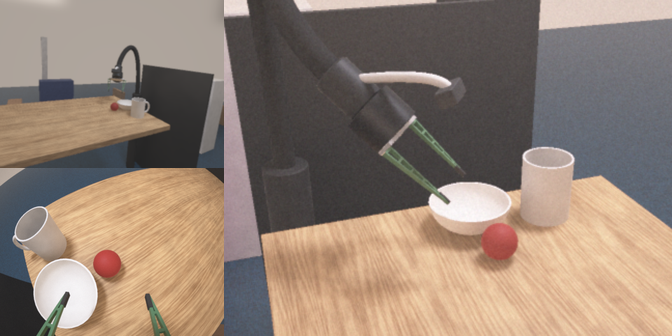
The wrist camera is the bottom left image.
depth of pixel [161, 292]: 23.2 centimeters.
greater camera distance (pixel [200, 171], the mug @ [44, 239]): Pixel [200, 171].
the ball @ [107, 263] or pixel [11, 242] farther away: Pixel [11, 242].
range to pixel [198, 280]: 23.8 centimeters.
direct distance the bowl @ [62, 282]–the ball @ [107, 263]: 12.0 centimeters.
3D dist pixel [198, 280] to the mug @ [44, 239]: 37.4 centimeters.
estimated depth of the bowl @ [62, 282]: 23.8 centimeters.
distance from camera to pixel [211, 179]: 48.8 centimeters.
